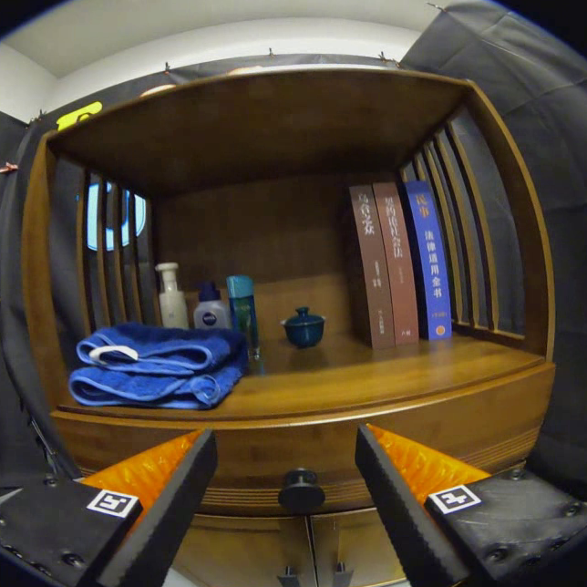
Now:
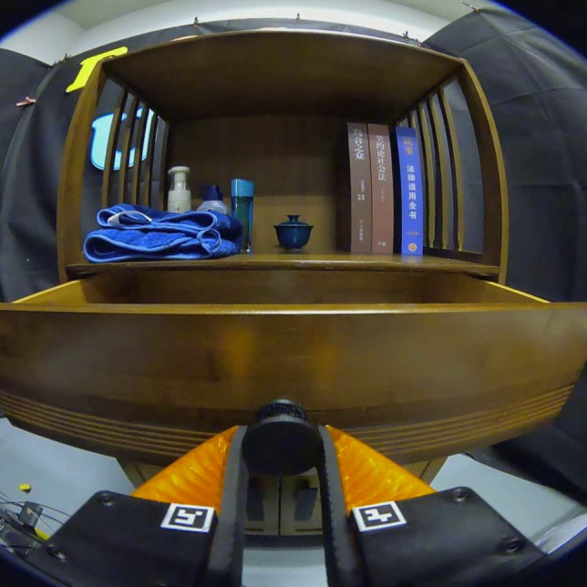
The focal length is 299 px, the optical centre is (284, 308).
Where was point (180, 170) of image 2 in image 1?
[167, 268]
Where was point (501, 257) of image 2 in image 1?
[548, 341]
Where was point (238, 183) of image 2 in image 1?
[234, 281]
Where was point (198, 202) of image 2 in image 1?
[194, 302]
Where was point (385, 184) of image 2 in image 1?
[402, 261]
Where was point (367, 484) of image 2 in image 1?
on the gripper
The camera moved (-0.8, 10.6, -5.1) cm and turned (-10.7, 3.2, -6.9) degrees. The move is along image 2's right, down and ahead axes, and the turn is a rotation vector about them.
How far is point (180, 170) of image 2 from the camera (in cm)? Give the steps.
In image 1: (167, 268)
Lens distortion: too large to triangulate
Estimated depth ≈ 46.5 cm
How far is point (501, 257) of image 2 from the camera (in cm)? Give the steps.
In image 1: (548, 341)
Lens distortion: too large to triangulate
Estimated depth ≈ 28.6 cm
